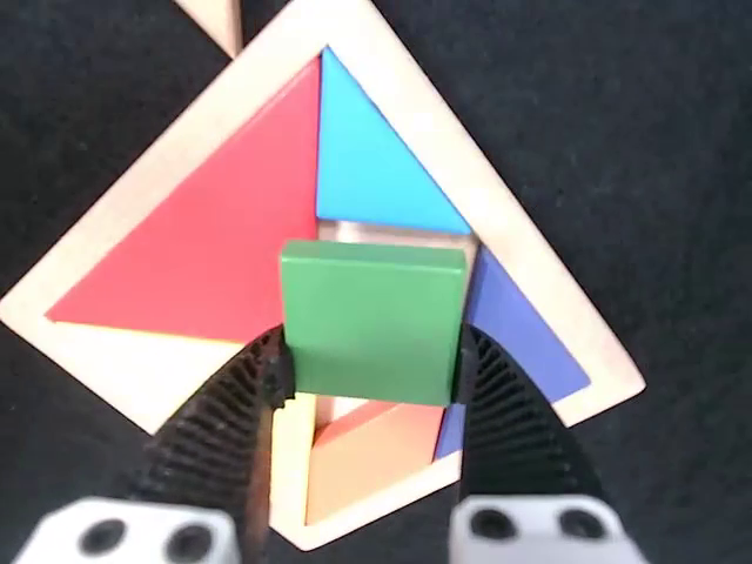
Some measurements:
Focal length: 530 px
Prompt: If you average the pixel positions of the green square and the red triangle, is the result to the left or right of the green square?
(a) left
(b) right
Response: a

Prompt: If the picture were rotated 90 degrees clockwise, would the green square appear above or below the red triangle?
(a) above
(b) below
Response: b

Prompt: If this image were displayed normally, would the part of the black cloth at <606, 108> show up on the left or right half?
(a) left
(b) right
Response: b

